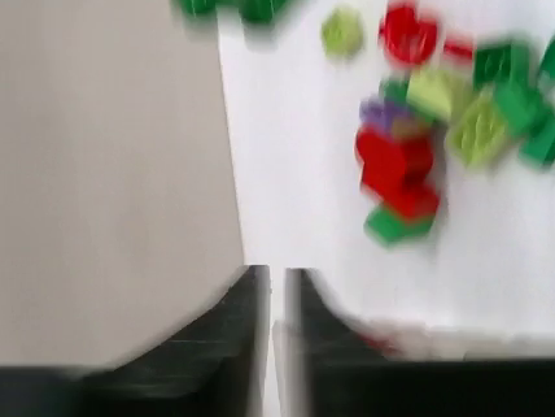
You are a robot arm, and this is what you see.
Q1. The point at (472, 103) and the point at (179, 365): which of them is farther from the lens?
A1. the point at (472, 103)

Q2. Do you think the point at (234, 383) or the point at (368, 316) is closer to the camera?
A2. the point at (234, 383)

Q3. i need the depth for the point at (508, 286)
I need it in millimetres.
A3. 368 mm

Q4. depth from camera for the point at (467, 68)
I need it in millimetres.
A4. 382 mm

Q5. Please report the distance between the lens and the point at (36, 152). I need it in millimetres.
A5. 561 mm

